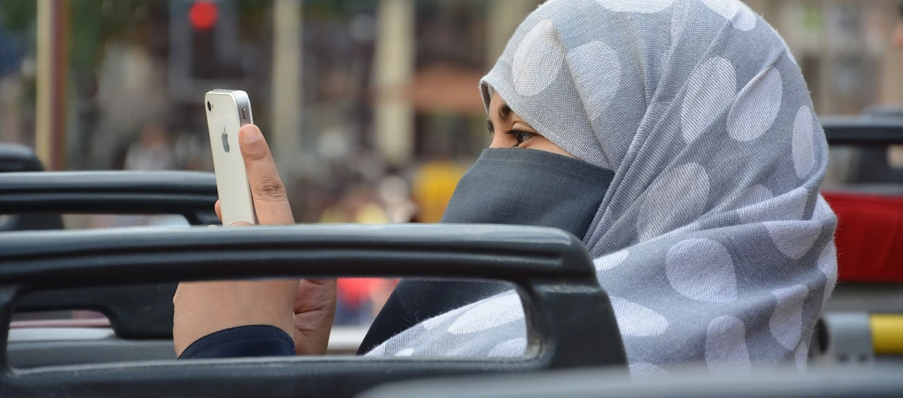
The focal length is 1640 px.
Prompt: Camera distance of the dark face covering?
Response: From where the picture was taken, the dark face covering is about 1.35 meters away.

